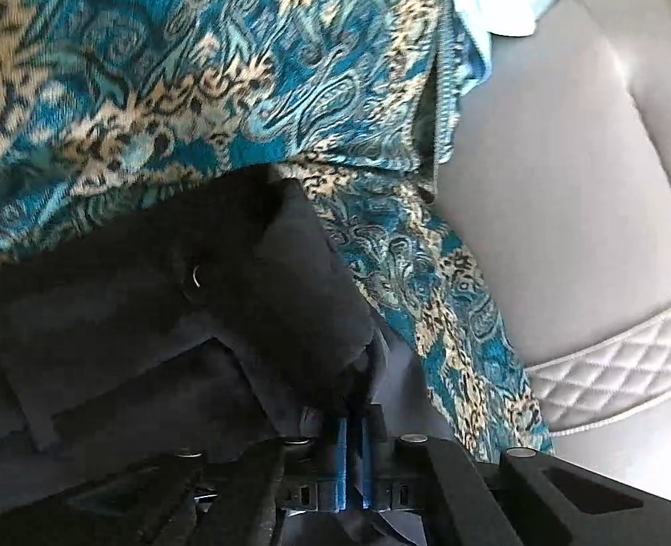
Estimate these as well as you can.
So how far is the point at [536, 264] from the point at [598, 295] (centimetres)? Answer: My estimate is 6.8 centimeters.
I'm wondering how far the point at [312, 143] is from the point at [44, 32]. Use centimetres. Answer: 18.1 centimeters or so.
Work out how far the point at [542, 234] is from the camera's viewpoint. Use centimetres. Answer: 42.4 centimeters or so.
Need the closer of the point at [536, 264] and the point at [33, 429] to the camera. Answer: The closer one is the point at [33, 429].
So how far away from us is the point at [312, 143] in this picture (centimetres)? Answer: Roughly 28.7 centimeters from the viewpoint.
